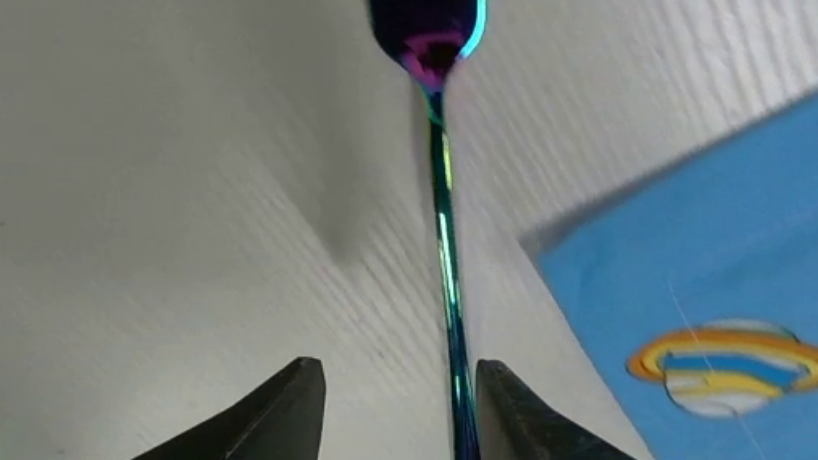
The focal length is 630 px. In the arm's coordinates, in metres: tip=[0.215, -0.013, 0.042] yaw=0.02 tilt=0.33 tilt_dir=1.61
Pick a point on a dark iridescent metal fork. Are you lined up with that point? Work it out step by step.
Dark iridescent metal fork: at (426, 0)
Where the gripper would land: (398, 302)
Error right in the picture ≈ 0.008 m
Error up in the picture ≈ 0.077 m
Picture right, in the arm's axes = (cos(yaw), sin(yaw)) = (cos(0.02), sin(0.02)) = (1.000, 0.020)
Picture up, in the arm's axes = (-sin(yaw), cos(yaw)) = (-0.020, 1.000)
Move = error right · picture right + error up · picture up = 0.008 · (1.000, 0.020) + 0.077 · (-0.020, 1.000) = (0.006, 0.077) m
Target = tip + move = (0.215, -0.013) + (0.006, 0.077) = (0.221, 0.064) m
Length of the move = √(0.006² + 0.077²) = 0.077 m
Lined up (within 0.02 m)? 0.077 ≥ 0.02, so no
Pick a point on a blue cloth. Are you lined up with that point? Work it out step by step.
Blue cloth: at (746, 301)
Where the gripper would land: (398, 302)
Error right in the picture ≈ 0.094 m
Error up in the picture ≈ 0.001 m
Picture right, in the arm's axes = (cos(yaw), sin(yaw)) = (cos(0.02), sin(0.02)) = (1.000, 0.020)
Picture up, in the arm's axes = (-sin(yaw), cos(yaw)) = (-0.020, 1.000)
Move = error right · picture right + error up · picture up = 0.094 · (1.000, 0.020) + 0.001 · (-0.020, 1.000) = (0.094, 0.003) m
Target = tip + move = (0.215, -0.013) + (0.094, 0.003) = (0.309, -0.010) m
Length of the move = √(0.094² + 0.003²) = 0.094 m
Lined up (within 0.02 m)? 0.094 ≥ 0.02, so no
